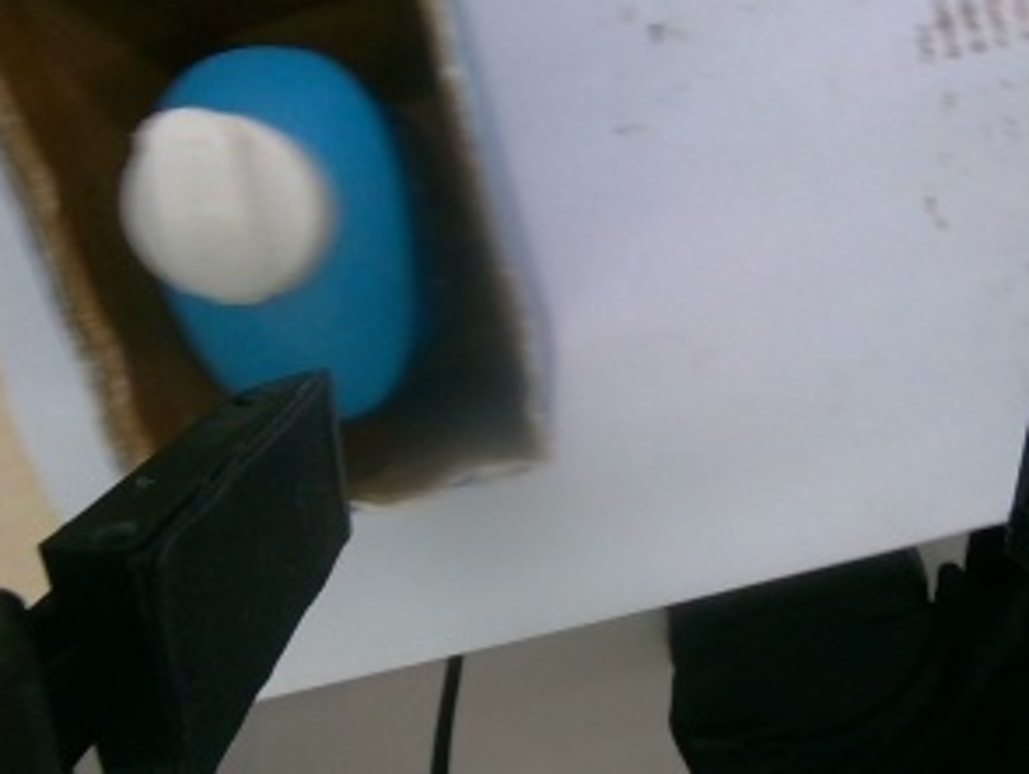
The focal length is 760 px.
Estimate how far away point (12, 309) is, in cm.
32.5
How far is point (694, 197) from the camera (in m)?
0.33
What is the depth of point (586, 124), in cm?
32.2
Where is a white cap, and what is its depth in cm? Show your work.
Position in the image: (225, 194)
Edge pixels: (202, 297), (250, 121)
Span in the image = sqrt((250 - 202)^2 + (297 - 121)^2) = 182 px
Actual span: about 3.4 cm
Distance from the camera = focal length * actual span / span in the image = 760 * 3.4 / 182 = 14.2 cm
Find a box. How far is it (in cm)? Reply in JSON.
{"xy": [82, 15], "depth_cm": 19.6}
